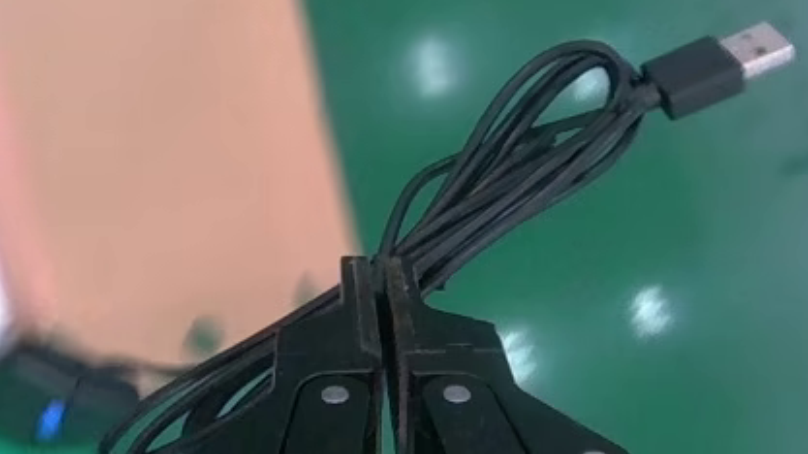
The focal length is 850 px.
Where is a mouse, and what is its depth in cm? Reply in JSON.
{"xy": [43, 394], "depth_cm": 48.9}
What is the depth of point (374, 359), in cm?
12.5
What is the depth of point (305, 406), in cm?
11.3
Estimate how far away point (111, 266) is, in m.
0.528
